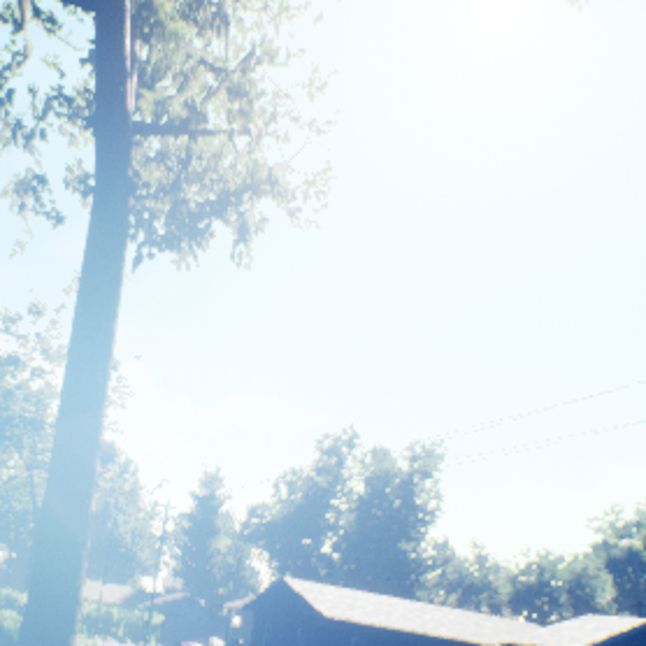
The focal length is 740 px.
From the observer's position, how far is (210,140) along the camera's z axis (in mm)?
13679

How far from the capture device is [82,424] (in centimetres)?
846

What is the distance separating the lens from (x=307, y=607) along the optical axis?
155 ft

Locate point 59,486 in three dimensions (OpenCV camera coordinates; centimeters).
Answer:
(-312, 193, 817)

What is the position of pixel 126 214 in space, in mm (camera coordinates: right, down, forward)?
(-2656, -1402, 9612)

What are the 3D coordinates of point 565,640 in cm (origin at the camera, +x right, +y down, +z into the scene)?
(1176, 1618, 3930)

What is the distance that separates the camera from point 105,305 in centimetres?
905

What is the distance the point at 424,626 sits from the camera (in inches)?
1908

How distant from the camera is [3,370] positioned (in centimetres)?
4805

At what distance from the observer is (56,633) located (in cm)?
762

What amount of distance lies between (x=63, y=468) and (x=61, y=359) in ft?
139

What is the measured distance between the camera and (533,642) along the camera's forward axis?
3974cm

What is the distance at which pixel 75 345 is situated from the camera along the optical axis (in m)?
8.81
